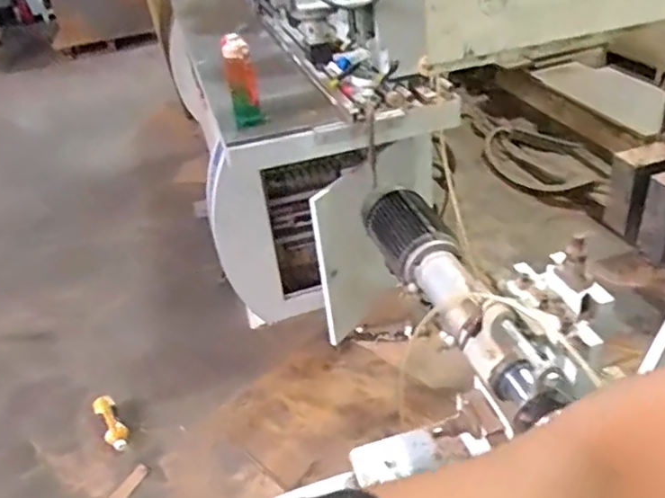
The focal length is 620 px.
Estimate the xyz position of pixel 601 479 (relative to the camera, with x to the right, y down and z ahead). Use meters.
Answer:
(0.087, 0.075, 0.198)

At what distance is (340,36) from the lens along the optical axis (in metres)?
1.70

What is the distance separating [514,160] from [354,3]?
1286mm

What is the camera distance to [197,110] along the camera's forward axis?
2055mm

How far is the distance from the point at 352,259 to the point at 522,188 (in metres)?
0.98

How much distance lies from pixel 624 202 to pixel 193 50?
1.43 meters

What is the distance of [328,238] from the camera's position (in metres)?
1.70

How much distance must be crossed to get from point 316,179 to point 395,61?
1.560ft

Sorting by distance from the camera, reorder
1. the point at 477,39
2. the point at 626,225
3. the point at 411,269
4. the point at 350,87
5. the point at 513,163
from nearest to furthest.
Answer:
the point at 411,269
the point at 477,39
the point at 350,87
the point at 626,225
the point at 513,163

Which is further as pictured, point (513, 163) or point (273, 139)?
point (513, 163)

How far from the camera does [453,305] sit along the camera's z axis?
0.90m

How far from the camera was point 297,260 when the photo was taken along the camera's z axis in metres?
2.08

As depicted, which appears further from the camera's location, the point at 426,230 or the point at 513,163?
the point at 513,163

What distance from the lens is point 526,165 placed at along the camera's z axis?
2395mm

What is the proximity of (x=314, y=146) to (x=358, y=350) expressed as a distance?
2.256 feet

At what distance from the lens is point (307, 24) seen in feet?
4.57

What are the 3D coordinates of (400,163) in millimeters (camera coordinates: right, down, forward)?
(206, -259, 1860)

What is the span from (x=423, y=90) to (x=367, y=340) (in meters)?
0.81

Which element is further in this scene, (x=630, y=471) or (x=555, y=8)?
(x=555, y=8)

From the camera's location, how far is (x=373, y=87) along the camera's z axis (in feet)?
5.19

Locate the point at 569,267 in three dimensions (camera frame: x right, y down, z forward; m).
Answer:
(0.316, 0.025, 0.818)

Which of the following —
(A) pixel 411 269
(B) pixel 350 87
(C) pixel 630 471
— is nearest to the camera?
(C) pixel 630 471

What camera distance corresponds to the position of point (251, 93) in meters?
1.43
